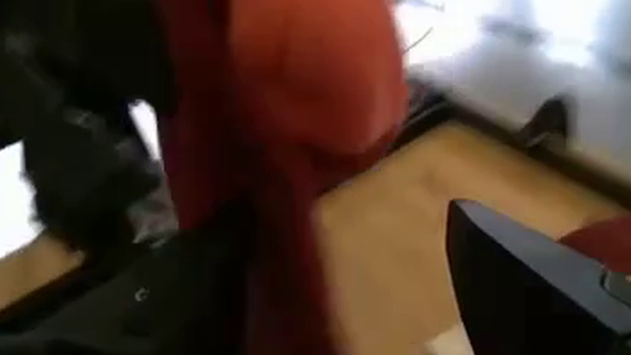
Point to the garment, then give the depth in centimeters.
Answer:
[278,83], 9.5 centimeters

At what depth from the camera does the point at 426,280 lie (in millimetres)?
489

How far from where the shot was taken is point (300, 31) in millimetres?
93

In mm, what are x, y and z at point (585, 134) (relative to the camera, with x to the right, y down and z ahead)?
(861, -141, 1876)

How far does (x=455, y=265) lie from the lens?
102 mm

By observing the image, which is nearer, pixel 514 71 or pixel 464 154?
pixel 464 154

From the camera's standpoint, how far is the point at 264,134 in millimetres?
97

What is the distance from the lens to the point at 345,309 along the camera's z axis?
0.488m

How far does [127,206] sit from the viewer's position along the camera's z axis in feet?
1.740

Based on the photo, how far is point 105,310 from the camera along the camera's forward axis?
0.064 m

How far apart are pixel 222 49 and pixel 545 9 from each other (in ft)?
9.128

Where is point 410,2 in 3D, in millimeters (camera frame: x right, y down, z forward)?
(495, -917, 2998)

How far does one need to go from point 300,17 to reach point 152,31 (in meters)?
0.027

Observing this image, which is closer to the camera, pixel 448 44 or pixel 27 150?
pixel 27 150

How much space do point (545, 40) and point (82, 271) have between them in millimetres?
2231

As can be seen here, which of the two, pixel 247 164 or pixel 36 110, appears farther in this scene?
pixel 36 110

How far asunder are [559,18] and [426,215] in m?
2.272

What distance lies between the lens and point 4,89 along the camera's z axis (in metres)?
0.440
